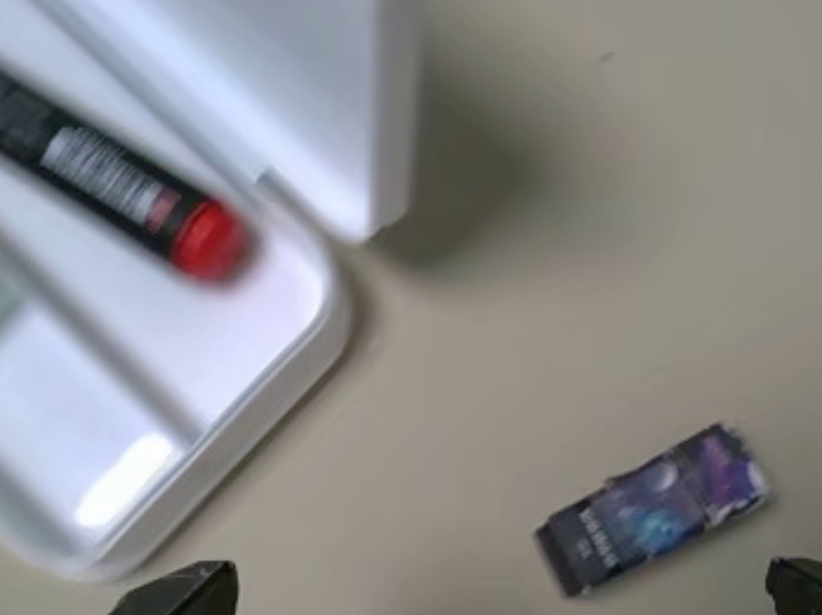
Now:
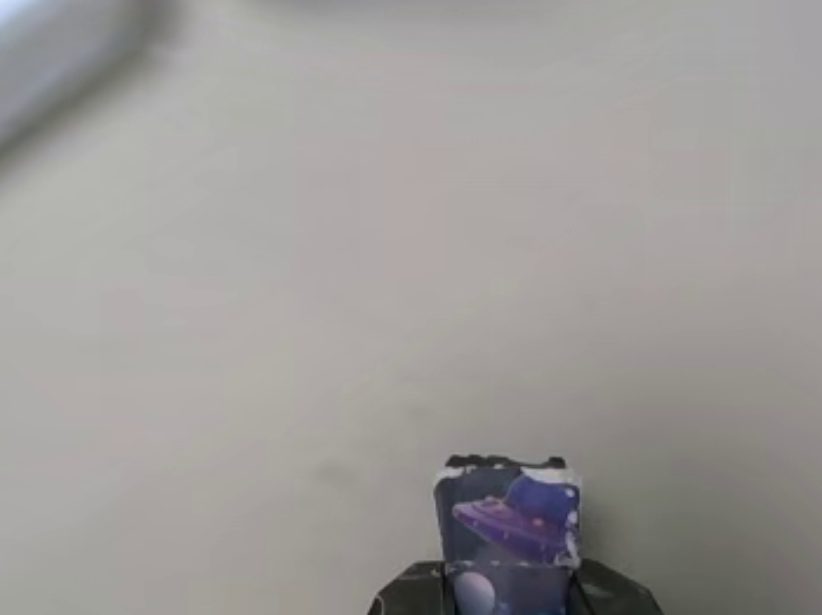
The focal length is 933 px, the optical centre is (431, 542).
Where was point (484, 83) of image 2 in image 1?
[603, 318]
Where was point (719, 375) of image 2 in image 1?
[802, 509]
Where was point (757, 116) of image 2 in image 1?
[814, 308]
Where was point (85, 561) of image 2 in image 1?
out of view
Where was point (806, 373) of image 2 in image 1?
out of view
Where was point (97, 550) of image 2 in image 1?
out of view
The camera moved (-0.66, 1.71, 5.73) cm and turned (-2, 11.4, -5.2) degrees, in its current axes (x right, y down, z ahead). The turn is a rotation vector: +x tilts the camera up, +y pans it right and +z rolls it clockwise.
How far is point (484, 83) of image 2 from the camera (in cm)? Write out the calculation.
Match in image 1: (603, 318)
Lens distortion: small
Corrected for the turn = (603, 318) rotated by (2, -11.4, 5.2) degrees = (437, 296)
Disparity in y = 296 - 83 = 213 px
Pixels from centre = 296 - 542 = -246 px
Depth = (focal length * move down - pixels from centre * move ahead) / disparity = (933 * 1.71 - (-246) * 5.73) / 213 = (1595.43 - (-1409.58)) / 213 = 3005.01 / 213 = 14.1 cm
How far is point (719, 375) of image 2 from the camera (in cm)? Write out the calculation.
Match in image 1: (802, 509)
Lens distortion: small
Corrected for the turn = (802, 509) rotated by (2, -11.4, 5.2) degrees = (604, 503)
Disparity in y = 503 - 375 = 128 px
Pixels from centre = 503 - 542 = -39 px
Depth = (focal length * move down - pixels from centre * move ahead) / disparity = (933 * 1.71 - (-39) * 5.73) / 128 = (1595.43 - (-223.47)) / 128 = 1818.9 / 128 = 14.2 cm
